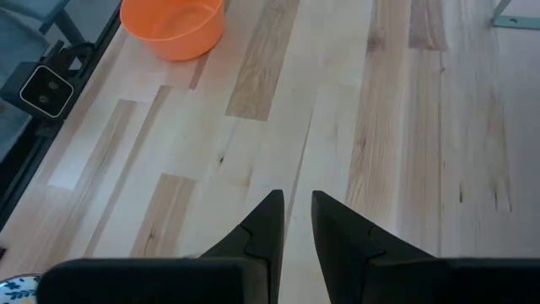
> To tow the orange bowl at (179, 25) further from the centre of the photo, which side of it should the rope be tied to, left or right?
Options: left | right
left
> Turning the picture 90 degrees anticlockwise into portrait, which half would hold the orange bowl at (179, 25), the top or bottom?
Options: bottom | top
bottom
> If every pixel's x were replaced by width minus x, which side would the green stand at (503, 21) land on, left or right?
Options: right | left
left
